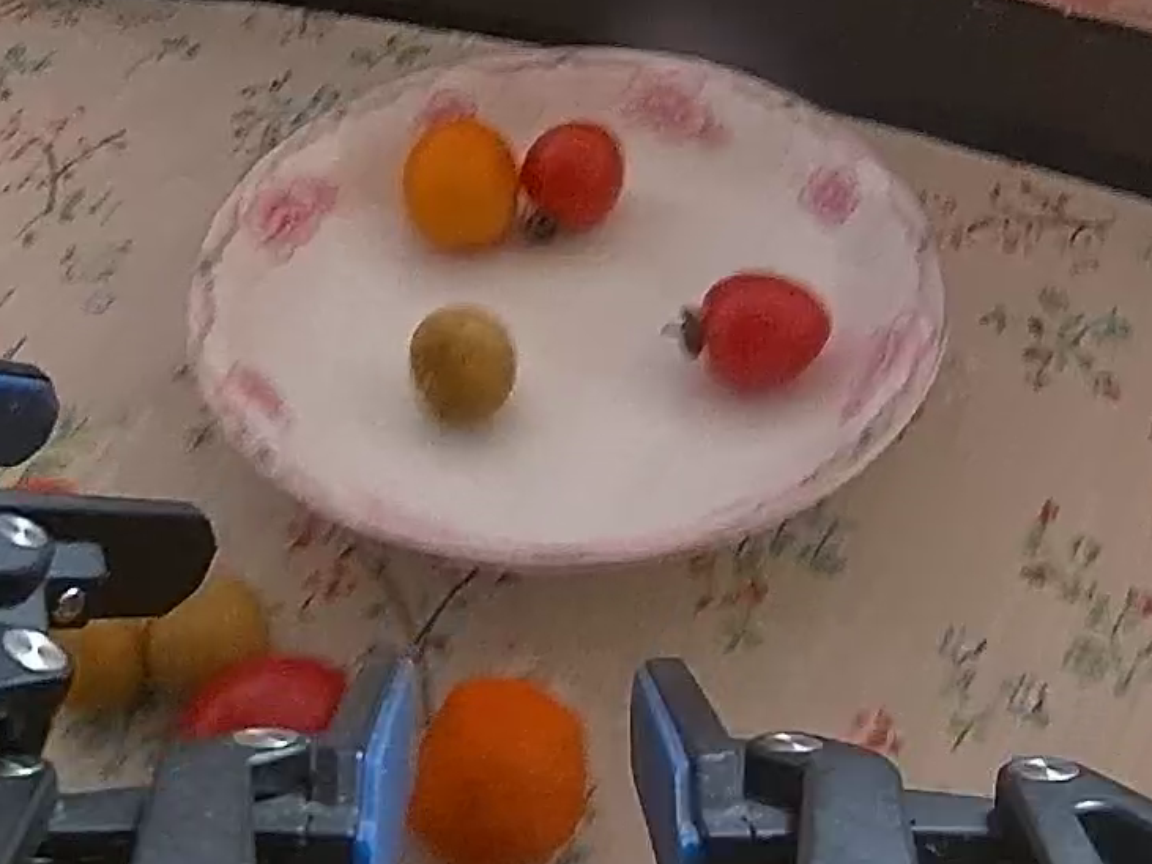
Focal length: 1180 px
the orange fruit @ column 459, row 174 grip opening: 3.1 centimetres
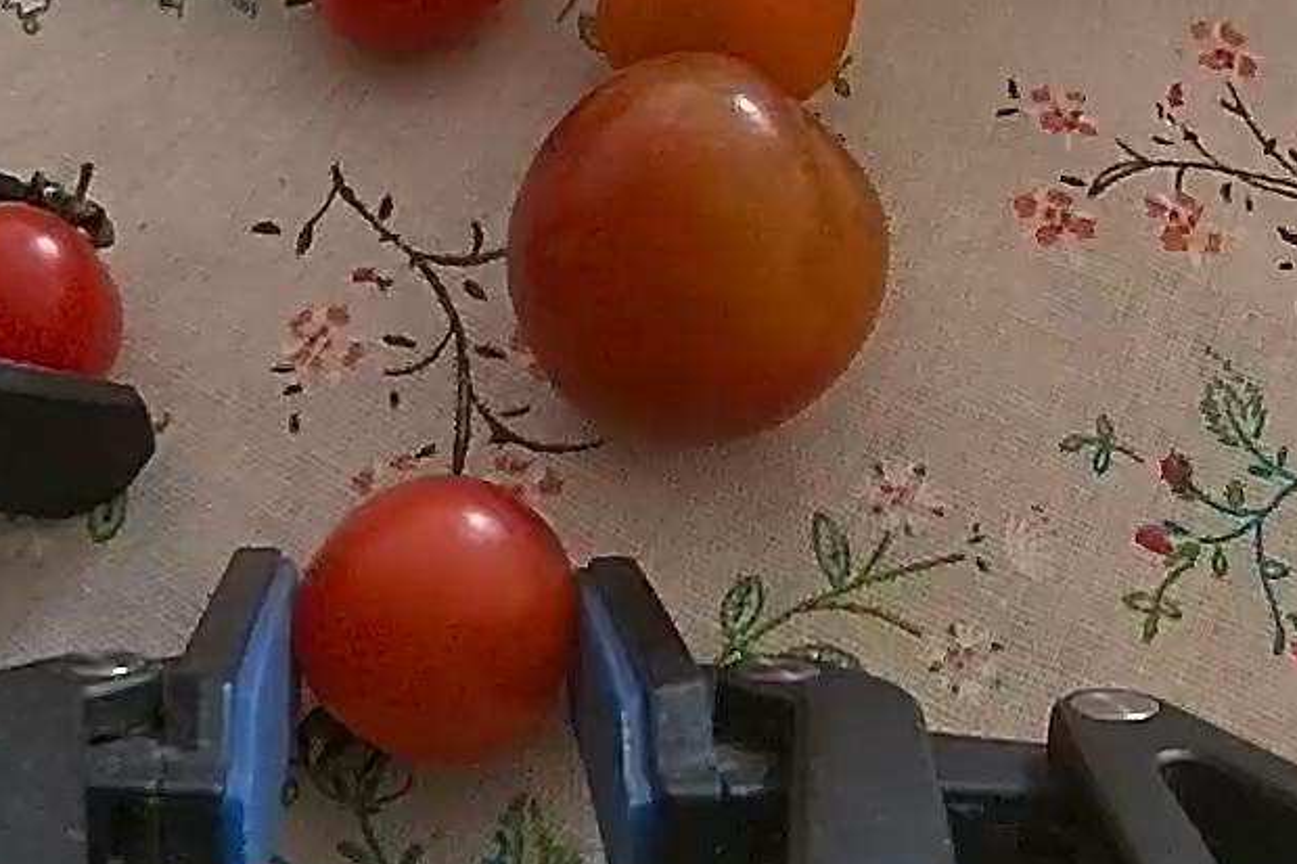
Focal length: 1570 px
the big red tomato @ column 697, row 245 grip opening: 4.1 centimetres
